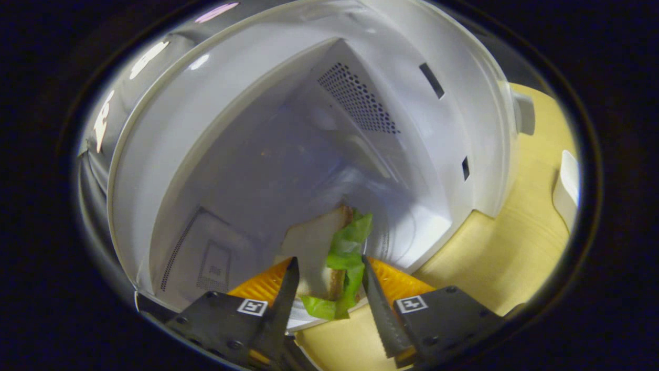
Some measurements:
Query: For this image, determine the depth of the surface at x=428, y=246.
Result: ~5.3 in
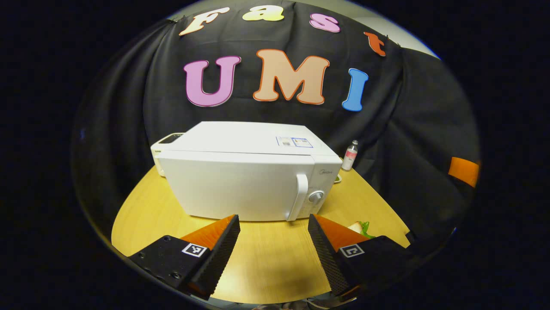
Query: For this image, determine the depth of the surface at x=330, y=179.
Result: ~11.2 in
